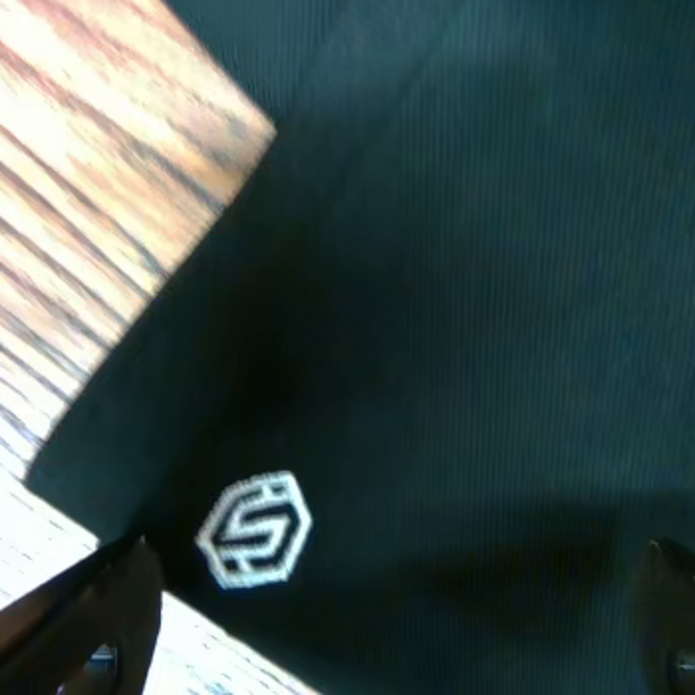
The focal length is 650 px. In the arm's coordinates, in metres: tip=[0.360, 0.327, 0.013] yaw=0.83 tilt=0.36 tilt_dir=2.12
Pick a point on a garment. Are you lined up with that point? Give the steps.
Garment: pixel (594, 300)
Going straight down, the gripper lands at: (384, 535)
Offset right in the picture ≈ 0.034 m
Offset up in the picture ≈ 0.040 m
Picture right, in the arm's axes = (cos(yaw), sin(yaw)) = (cos(0.83), sin(0.83)) = (0.675, 0.738)
Picture up, in the arm's axes = (-sin(yaw), cos(yaw)) = (-0.738, 0.675)
Move = offset right × picture right + offset up × picture up = 0.034 × (0.675, 0.738) + 0.040 × (-0.738, 0.675) = (-0.007, 0.052) m
New position = tip + move = (0.360, 0.327) + (-0.007, 0.052) = (0.353, 0.379) m
Distance to move = √((-0.007)² + 0.052²) = 0.052 m
Lined up (within 0.02 m)? 0.052 ≥ 0.02, so no
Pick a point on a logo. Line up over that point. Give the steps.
Logo: pixel (251, 539)
Going straight down, the gripper lands at: (384, 535)
Offset right in the picture ≈ -0.023 m
Offset up in the picture ≈ 0.000 m
Picture right, in the arm's axes = (cos(yaw), sin(yaw)) = (cos(0.83), sin(0.83)) = (0.675, 0.738)
Picture up, in the arm's axes = (-sin(yaw), cos(yaw)) = (-0.738, 0.675)
Move = offset right × picture right + offset up × picture up = -0.023 × (0.675, 0.738) + 0.000 × (-0.738, 0.675) = (-0.016, -0.017) m
New position = tip + move = (0.360, 0.327) + (-0.016, -0.017) = (0.344, 0.310) m
Distance to move = √((-0.016)² + (-0.017)²) = 0.023 m
Lined up before moving (within 0.02 m)? 0.023 ≥ 0.02, so no
